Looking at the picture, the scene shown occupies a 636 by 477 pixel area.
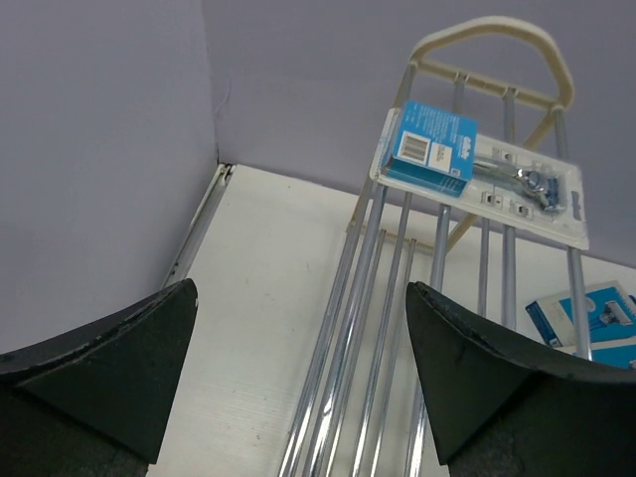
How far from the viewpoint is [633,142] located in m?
0.562

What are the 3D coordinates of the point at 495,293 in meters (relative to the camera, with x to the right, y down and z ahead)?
(0.327, 0.092, 0.708)

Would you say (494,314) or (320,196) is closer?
(494,314)

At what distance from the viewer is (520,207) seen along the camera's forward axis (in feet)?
1.108

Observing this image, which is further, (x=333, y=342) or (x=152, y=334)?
(x=333, y=342)

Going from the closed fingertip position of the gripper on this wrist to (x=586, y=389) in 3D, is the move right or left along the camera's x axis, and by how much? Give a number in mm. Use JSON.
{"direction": "right", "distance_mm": 41}

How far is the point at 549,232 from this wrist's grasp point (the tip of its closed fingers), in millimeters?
268

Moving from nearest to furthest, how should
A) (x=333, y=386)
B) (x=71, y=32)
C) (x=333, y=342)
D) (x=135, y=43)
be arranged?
(x=333, y=386), (x=71, y=32), (x=135, y=43), (x=333, y=342)

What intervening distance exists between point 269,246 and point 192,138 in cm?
22.3

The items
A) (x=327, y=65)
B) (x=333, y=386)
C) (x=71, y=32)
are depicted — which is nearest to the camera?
(x=333, y=386)

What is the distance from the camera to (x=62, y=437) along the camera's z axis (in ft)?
0.232

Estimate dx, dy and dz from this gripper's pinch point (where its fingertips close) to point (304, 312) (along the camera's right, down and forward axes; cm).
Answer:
(-1.4, 9.7, 49.3)

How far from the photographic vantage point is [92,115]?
0.376m

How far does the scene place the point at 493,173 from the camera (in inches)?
13.70

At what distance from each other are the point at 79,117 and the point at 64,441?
369 millimetres

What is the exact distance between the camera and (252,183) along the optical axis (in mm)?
770

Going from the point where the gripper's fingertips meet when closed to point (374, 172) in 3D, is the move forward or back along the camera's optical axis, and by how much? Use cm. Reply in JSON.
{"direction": "forward", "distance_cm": 19.1}

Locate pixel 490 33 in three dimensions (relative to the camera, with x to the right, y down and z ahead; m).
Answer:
(0.179, -0.214, 0.395)

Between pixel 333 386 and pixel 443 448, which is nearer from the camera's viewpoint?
pixel 443 448

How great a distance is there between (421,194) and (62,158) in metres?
0.323

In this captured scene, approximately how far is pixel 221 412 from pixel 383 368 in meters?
0.251

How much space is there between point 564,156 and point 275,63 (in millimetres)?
411

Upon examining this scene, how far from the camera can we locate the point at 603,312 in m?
0.680

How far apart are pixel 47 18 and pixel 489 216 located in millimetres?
383

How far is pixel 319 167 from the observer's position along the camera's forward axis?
751 mm

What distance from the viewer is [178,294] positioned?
0.129 meters

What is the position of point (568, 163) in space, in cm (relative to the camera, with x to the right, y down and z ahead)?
(24.9, -7.8, 38.1)
